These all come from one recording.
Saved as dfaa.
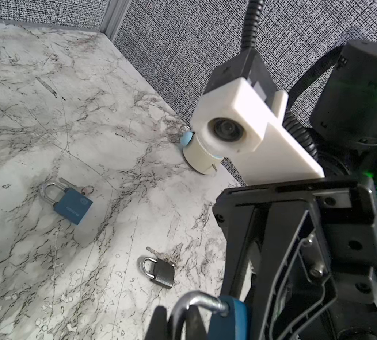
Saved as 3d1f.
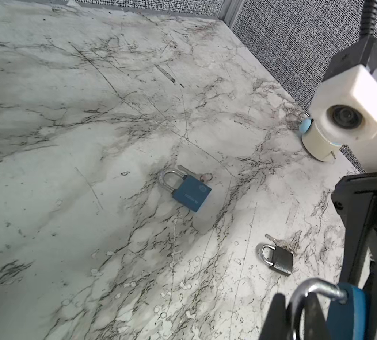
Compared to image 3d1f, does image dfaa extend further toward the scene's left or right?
right

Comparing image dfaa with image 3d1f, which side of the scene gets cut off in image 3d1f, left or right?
right

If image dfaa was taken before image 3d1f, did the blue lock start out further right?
no

